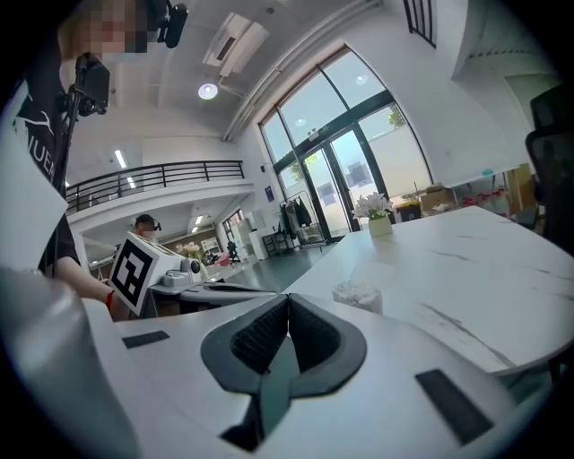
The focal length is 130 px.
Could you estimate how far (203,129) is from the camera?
3.79 meters

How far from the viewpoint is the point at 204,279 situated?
90.7 cm

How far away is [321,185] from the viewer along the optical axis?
3305 mm

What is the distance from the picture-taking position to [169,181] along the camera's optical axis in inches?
117.14

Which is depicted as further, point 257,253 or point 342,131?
point 257,253

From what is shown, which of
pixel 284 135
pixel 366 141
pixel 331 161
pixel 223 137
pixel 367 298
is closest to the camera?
pixel 367 298

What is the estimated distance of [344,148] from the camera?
8.782 ft

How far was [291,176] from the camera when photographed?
387.8 centimetres

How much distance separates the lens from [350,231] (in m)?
3.08

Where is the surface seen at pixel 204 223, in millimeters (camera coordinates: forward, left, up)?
(5425, 3799, 199)

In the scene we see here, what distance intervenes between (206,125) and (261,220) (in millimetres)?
4248

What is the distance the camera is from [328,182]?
3.15 meters

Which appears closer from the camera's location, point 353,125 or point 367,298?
point 367,298

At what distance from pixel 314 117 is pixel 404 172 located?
2494mm

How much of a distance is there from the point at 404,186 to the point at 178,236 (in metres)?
7.89

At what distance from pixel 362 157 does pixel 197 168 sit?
4673 millimetres

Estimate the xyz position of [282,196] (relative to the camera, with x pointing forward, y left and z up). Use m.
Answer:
(4.125, 0.231, 0.976)

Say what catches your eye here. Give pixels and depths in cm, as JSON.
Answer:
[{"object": "container", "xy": [357, 294], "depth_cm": 15.8}]
